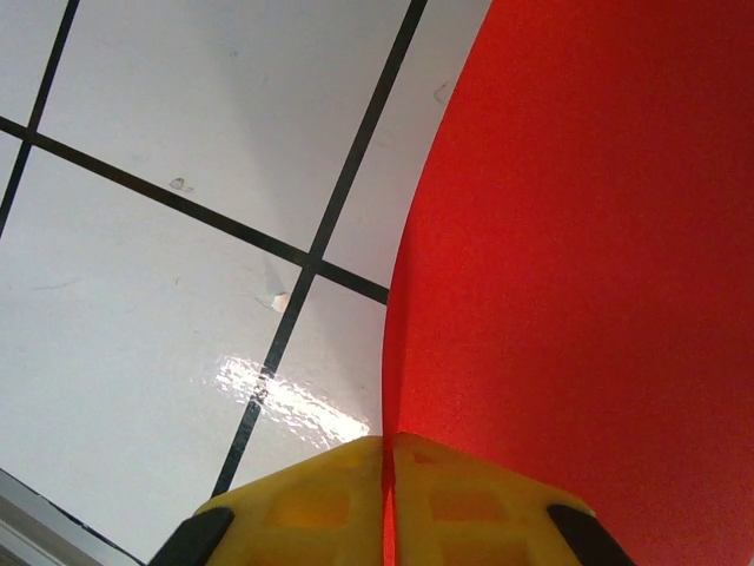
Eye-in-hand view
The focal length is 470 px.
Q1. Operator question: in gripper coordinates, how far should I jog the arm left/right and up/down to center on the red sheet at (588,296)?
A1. 4.5 centimetres right and 2.4 centimetres up

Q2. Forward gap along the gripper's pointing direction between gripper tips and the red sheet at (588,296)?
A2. About 2.4 centimetres

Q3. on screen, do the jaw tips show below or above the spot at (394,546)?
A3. Above

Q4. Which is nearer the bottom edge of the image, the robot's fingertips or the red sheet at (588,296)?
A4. The robot's fingertips

